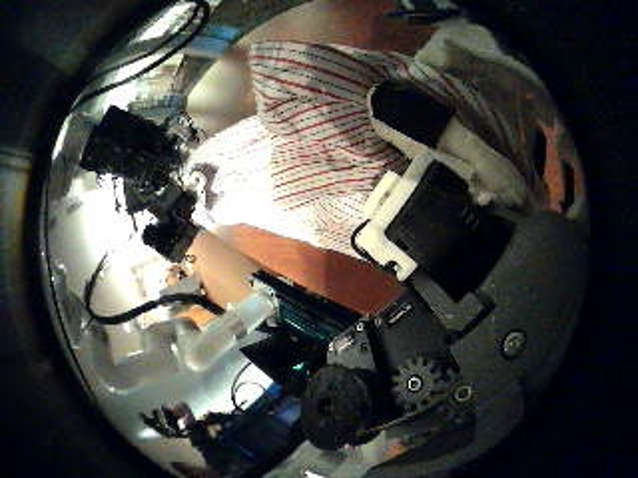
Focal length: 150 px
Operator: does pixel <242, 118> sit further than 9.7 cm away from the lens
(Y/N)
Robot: Y.
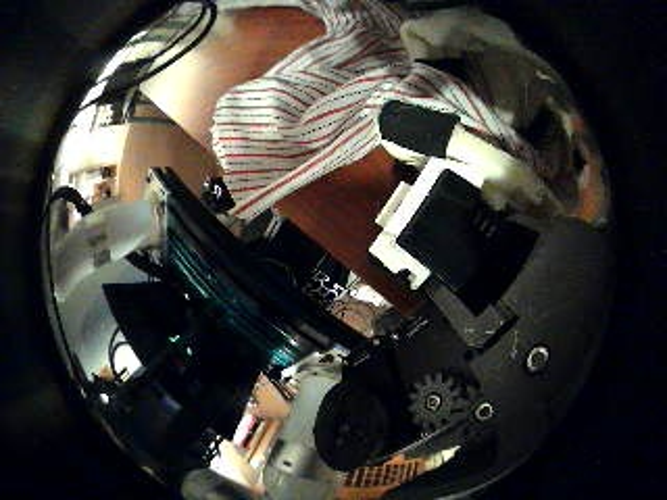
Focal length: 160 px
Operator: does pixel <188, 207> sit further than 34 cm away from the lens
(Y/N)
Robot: N.
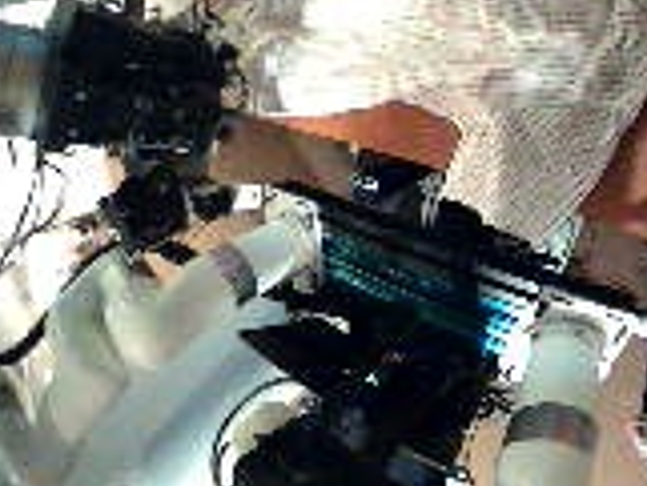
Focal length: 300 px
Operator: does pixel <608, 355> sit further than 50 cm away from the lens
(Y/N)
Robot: N.
